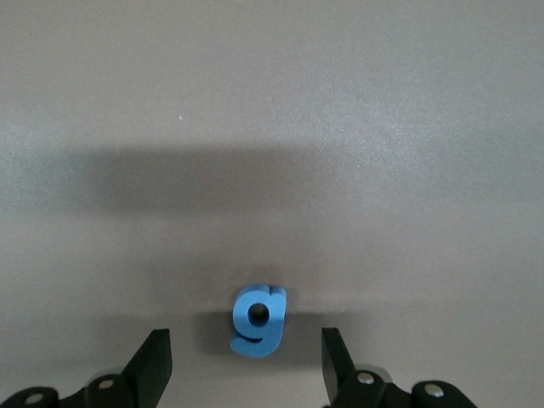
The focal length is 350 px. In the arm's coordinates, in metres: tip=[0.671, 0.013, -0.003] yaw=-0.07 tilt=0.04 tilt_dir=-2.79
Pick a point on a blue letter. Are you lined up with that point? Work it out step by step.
Blue letter: pixel (259, 311)
Going straight down, the gripper lands at: (245, 342)
Error right in the image: about 0.006 m
Error up in the image: about 0.014 m
Image right, in the arm's axes = (cos(yaw), sin(yaw)) = (cos(-0.07), sin(-0.07)) = (0.998, -0.070)
Image up, in the arm's axes = (-sin(yaw), cos(yaw)) = (0.070, 0.998)
Move = error right * image right + error up * image up = 0.006 * (0.998, -0.070) + 0.014 * (0.070, 0.998) = (0.007, 0.014) m
New position = tip + move = (0.671, 0.013) + (0.007, 0.014) = (0.678, 0.027) m
Length of the move = sqrt(0.007^2 + 0.014^2) = 0.016 m
Lined up (within 0.02 m)? 0.016 < 0.02, so yes
